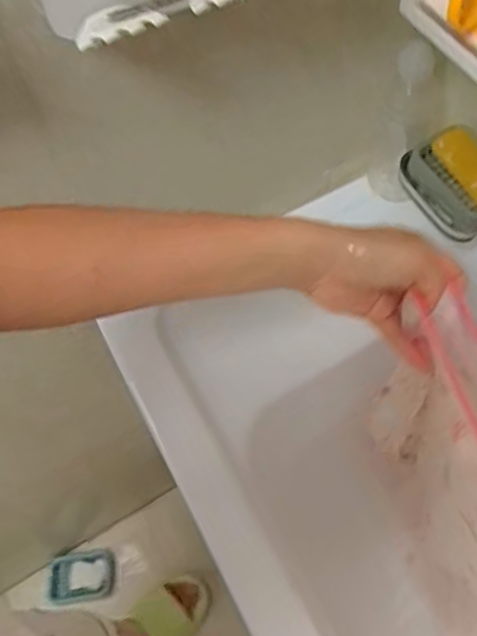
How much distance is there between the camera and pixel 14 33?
0.46m

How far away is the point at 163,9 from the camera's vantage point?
42.6cm

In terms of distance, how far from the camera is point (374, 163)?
836mm

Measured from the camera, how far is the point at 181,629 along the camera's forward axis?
1.31 metres

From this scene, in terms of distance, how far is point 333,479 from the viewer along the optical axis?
29.61 inches

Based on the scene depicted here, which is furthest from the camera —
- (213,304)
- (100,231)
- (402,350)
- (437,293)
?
(213,304)

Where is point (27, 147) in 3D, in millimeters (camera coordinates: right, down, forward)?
(-172, -141, 535)

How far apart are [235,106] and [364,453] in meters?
0.42

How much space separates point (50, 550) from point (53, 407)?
0.57 m

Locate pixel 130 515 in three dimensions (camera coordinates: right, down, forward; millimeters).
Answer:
(-221, 408, 1465)

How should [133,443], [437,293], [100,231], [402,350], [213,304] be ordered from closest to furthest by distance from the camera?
[100,231] → [437,293] → [402,350] → [213,304] → [133,443]

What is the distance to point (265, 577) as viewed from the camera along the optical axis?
2.458 ft

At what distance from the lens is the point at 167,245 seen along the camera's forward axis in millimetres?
412

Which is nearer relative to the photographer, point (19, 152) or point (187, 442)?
point (19, 152)

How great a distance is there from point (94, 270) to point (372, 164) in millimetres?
538

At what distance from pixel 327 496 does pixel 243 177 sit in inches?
14.73

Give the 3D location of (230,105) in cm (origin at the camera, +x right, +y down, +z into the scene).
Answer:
(-0.8, -20.7, 60.8)

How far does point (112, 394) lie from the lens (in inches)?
38.22

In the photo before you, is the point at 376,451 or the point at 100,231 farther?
the point at 376,451

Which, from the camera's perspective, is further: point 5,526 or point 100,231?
point 5,526

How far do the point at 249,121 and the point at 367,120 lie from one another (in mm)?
186

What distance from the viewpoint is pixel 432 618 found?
70.9 cm

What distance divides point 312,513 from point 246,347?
20.0cm
